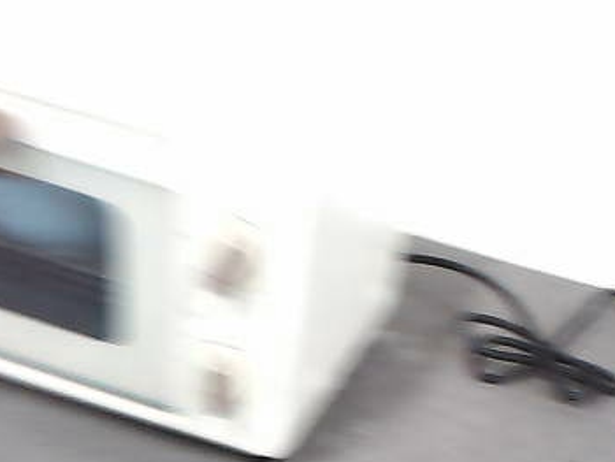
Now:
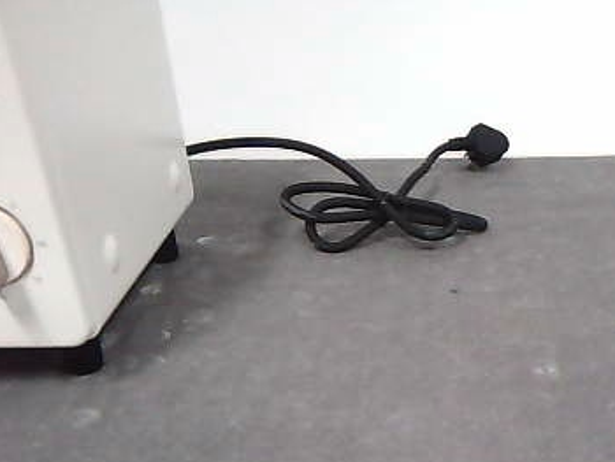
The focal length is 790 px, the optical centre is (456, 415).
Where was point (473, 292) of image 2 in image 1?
out of view
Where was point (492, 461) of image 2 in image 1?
out of view
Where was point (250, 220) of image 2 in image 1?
[425, 321]
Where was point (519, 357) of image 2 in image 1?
out of view
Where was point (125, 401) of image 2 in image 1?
out of view
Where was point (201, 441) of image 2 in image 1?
out of view
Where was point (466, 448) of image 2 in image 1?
out of view
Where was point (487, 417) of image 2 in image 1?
out of view
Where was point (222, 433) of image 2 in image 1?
out of view
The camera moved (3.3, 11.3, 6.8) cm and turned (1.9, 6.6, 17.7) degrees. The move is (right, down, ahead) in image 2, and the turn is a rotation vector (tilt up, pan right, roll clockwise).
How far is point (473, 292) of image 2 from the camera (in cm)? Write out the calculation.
In image 1: out of view, so can't triangulate
Depth ≈ 50.1 cm
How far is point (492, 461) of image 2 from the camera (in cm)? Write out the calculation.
In image 1: out of view, so can't triangulate
Depth ≈ 35.2 cm
